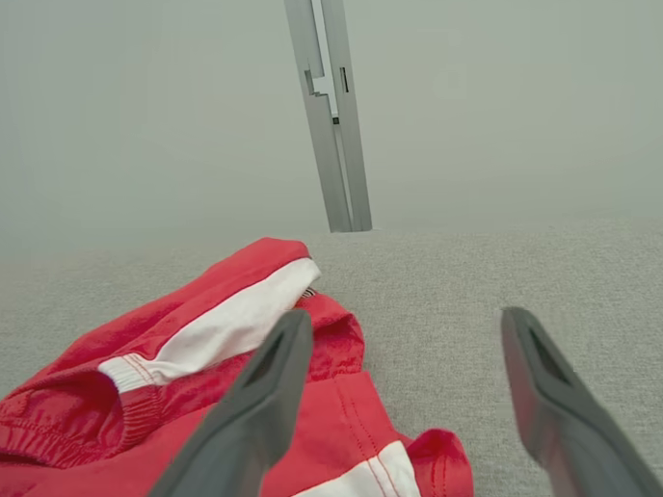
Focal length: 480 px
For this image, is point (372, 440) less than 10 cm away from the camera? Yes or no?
no
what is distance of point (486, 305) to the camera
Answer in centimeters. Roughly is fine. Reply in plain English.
Along the camera's viewing axis, point (486, 305) is 32 cm out.
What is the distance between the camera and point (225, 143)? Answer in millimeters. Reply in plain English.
The distance from the camera to point (225, 143) is 810 mm.
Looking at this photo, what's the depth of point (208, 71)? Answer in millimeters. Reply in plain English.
In this image, the depth of point (208, 71) is roughly 769 mm.
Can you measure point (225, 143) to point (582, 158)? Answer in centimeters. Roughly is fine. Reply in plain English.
The distance separating point (225, 143) and point (582, 158) is roughly 56 cm.
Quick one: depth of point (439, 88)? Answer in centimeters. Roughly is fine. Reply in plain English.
The range from the camera to point (439, 88) is 70 cm.
